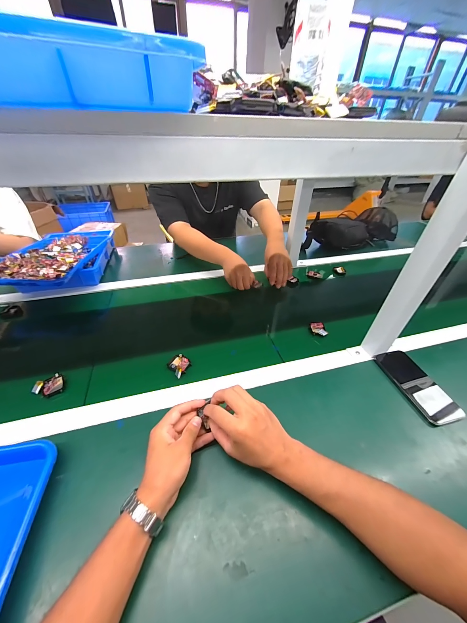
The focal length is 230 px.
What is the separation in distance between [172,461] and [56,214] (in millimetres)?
2596

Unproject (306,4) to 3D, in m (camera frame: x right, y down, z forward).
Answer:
(0.121, -0.507, 0.377)

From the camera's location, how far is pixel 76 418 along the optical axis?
0.58 metres

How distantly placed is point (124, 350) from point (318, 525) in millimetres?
1100

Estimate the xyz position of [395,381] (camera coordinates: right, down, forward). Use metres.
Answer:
(0.327, 0.142, 0.461)

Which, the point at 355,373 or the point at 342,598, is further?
the point at 355,373

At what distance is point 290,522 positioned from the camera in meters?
0.31

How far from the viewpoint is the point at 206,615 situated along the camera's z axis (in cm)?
24.9

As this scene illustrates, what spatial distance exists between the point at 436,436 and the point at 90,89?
64.1 cm

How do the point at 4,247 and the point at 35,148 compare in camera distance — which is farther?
the point at 4,247

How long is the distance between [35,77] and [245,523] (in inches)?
19.78

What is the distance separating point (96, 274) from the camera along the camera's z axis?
0.70 m

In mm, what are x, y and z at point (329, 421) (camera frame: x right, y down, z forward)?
(177, 203, 420)

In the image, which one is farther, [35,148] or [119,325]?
[119,325]

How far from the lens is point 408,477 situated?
1.148 ft

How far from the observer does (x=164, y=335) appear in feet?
3.99

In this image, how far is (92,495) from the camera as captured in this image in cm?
32.2

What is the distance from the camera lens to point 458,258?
41.42 inches

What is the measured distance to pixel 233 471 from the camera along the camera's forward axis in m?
0.35

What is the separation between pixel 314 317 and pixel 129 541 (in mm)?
829

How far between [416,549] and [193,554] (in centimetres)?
25.2

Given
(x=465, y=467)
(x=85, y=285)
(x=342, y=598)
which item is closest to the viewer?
(x=342, y=598)

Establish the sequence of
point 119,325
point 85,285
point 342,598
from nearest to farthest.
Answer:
point 342,598 < point 85,285 < point 119,325
